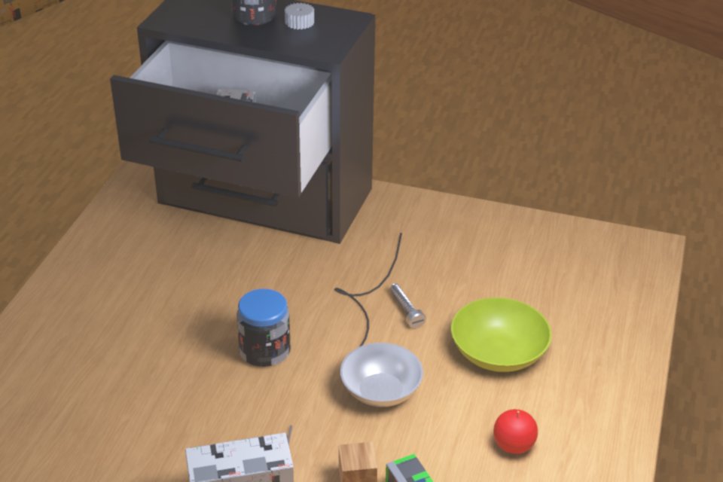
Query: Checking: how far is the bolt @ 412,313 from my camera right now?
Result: 185 centimetres.
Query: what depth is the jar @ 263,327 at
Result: 174 centimetres.
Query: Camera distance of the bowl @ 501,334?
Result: 185 centimetres.
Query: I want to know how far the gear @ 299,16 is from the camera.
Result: 189 centimetres.
